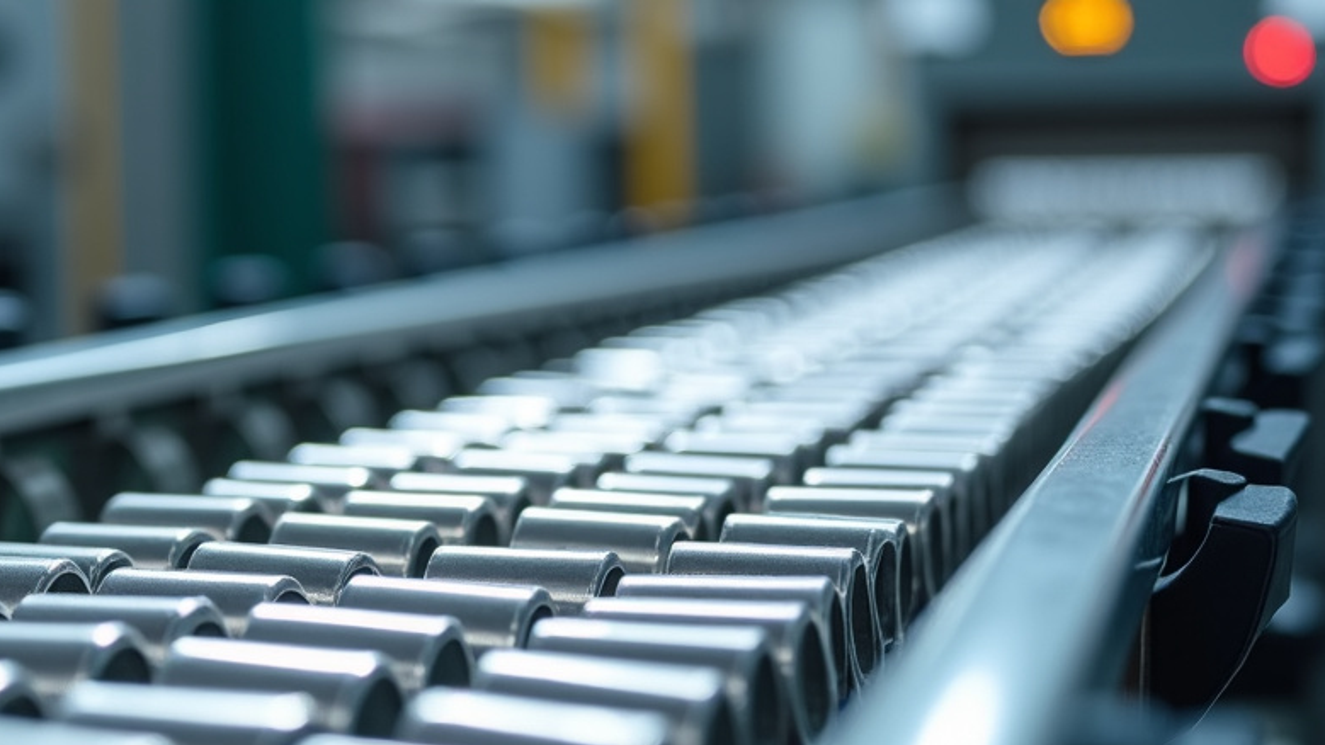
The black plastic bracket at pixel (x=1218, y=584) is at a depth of 78.6 cm.
